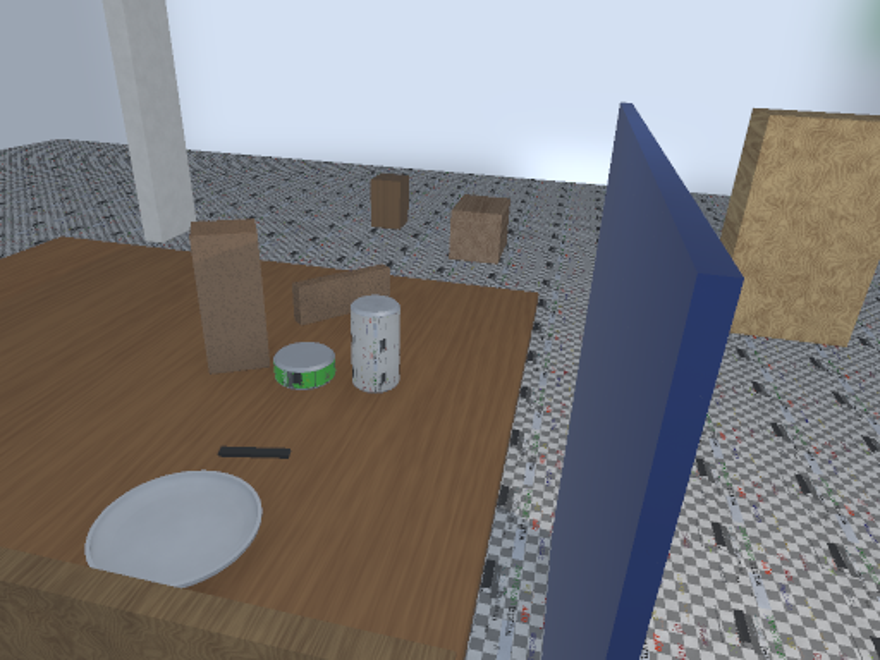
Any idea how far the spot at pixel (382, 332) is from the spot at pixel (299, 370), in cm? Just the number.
12.8

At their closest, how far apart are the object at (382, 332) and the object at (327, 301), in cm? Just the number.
19.0

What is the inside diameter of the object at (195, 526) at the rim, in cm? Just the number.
14.9

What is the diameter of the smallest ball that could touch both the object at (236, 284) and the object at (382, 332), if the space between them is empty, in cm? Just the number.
12.7

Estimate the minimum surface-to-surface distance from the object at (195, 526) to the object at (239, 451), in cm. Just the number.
4.4

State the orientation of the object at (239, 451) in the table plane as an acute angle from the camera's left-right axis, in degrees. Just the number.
0

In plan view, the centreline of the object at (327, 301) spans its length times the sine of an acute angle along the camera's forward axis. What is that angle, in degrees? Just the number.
38

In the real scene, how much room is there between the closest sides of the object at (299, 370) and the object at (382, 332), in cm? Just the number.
2.7

